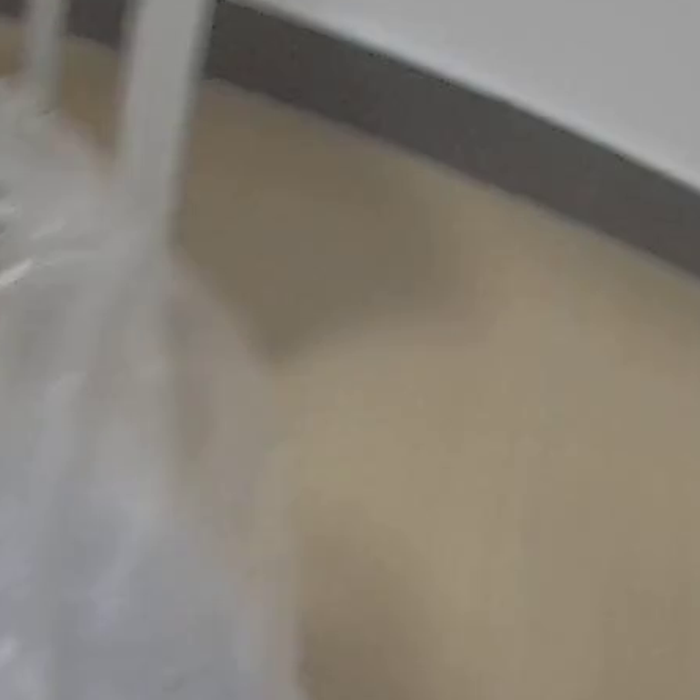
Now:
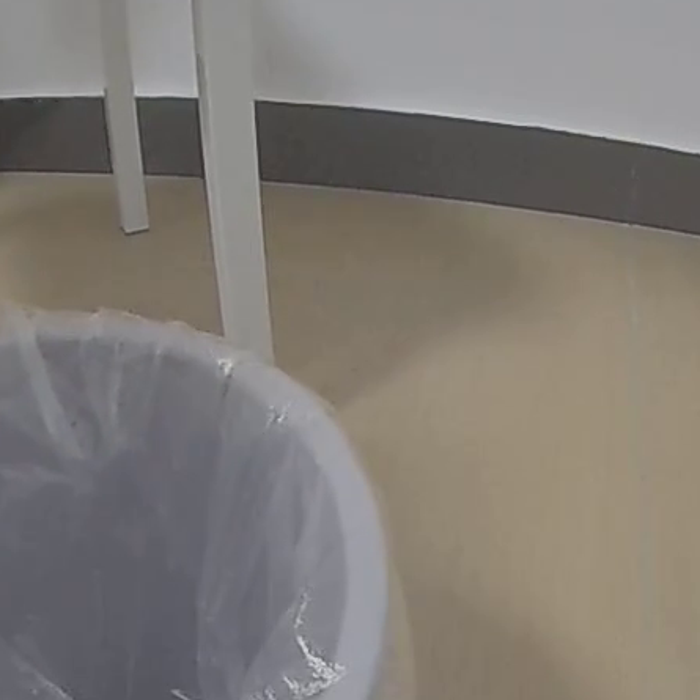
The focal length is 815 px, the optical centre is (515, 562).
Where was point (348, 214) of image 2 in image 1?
[281, 135]
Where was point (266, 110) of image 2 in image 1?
[218, 3]
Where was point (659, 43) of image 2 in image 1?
[663, 48]
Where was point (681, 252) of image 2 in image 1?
[621, 269]
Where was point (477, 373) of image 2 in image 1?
[378, 374]
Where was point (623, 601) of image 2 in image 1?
[484, 684]
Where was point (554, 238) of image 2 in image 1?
[492, 221]
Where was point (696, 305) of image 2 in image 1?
[623, 338]
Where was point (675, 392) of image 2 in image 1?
[582, 440]
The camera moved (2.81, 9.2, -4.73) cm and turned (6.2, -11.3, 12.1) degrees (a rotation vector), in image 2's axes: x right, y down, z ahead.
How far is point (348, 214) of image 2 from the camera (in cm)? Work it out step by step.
In image 1: (281, 135)
Lens distortion: too large to triangulate
Depth: about 80.7 cm
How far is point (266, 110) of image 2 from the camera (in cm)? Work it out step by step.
In image 1: (218, 3)
Lens distortion: too large to triangulate
Depth: about 78.4 cm
